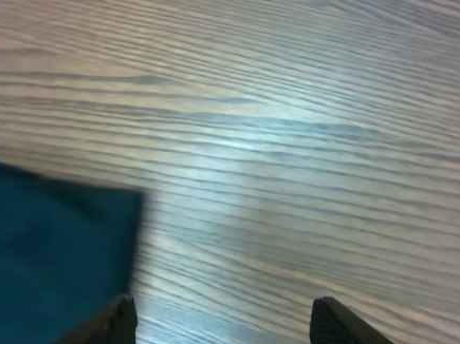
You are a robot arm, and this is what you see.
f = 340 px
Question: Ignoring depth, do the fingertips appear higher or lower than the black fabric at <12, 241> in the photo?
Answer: lower

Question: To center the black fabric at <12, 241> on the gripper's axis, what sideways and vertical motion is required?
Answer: left 18.1 cm, then down 9.1 cm

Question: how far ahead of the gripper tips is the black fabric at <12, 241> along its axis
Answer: 17.3 cm

